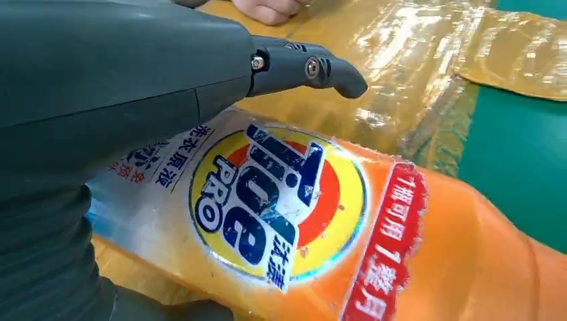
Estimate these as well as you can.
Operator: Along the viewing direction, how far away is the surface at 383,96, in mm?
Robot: 238 mm
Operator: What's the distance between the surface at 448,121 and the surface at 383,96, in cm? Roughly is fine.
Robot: 5 cm
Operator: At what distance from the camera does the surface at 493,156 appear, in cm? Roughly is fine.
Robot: 20 cm
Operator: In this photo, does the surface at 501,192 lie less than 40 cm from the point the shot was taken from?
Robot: yes
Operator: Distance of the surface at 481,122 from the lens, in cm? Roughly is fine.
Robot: 22 cm
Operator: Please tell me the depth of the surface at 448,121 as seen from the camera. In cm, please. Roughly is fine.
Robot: 22 cm
